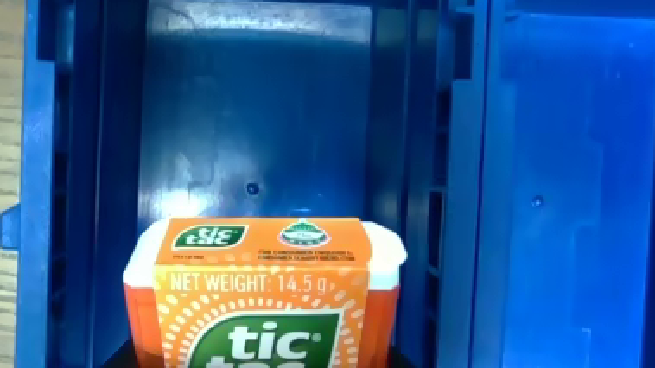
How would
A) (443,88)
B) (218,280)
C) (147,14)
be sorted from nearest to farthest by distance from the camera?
(218,280), (443,88), (147,14)

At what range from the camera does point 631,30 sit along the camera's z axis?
208mm

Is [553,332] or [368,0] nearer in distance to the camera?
[368,0]

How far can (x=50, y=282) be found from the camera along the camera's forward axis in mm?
117

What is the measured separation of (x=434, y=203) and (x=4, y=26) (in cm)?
16.5

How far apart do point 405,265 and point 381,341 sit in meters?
0.075

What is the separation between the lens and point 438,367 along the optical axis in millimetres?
124

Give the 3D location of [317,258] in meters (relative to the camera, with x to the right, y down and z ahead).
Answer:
(-0.002, 0.009, 0.073)

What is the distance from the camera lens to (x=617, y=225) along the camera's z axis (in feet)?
0.695

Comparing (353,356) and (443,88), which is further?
(443,88)

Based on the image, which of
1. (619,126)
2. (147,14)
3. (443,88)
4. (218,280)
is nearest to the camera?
(218,280)

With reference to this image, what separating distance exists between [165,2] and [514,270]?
15.5 cm

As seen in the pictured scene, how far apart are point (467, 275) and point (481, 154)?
1.01 inches

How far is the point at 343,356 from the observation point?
2.93 inches

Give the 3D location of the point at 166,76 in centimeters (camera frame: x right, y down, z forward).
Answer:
(-5.6, -3.8, 19.0)

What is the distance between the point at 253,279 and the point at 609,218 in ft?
0.582

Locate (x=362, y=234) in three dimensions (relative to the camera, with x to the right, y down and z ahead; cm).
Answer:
(0.4, 0.7, 8.0)

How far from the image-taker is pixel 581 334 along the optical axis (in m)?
0.212

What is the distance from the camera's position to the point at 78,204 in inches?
5.23

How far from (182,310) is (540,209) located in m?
0.167

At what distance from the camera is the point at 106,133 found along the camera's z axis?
0.498 feet

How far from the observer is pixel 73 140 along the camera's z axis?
0.127m

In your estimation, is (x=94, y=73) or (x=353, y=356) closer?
(x=353, y=356)
